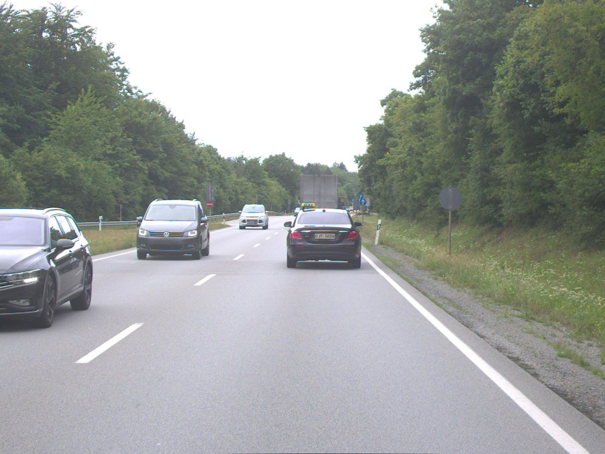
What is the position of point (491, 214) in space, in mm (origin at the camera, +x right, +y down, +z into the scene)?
(7411, -471, 50693)

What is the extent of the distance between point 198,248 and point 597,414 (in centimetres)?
2852

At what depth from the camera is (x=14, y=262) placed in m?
16.6

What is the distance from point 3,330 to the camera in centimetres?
1570

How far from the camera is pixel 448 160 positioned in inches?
2615

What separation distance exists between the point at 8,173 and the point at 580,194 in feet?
166

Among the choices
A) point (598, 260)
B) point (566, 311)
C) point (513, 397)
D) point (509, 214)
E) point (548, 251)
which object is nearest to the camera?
point (513, 397)

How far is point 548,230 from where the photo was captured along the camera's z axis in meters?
37.0

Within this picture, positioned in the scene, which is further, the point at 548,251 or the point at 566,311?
the point at 548,251

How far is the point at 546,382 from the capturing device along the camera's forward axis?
36.8ft

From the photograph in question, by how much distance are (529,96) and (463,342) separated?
2130 centimetres

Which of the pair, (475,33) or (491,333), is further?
(475,33)

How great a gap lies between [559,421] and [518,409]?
67 cm

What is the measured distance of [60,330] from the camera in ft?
51.3

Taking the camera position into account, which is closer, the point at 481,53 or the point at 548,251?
the point at 548,251

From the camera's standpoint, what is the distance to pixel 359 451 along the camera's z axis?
8101 millimetres

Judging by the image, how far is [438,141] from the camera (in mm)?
67841

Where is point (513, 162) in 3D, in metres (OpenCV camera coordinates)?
(6.96, -2.11, 42.69)

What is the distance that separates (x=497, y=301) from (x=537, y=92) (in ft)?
44.3

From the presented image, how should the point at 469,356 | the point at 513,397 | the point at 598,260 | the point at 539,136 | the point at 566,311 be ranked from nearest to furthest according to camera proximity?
the point at 513,397, the point at 469,356, the point at 566,311, the point at 598,260, the point at 539,136

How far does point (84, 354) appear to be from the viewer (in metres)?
13.2

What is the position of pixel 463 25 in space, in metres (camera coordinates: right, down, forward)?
(5.93, -7.39, 47.72)

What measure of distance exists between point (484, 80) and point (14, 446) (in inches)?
1575
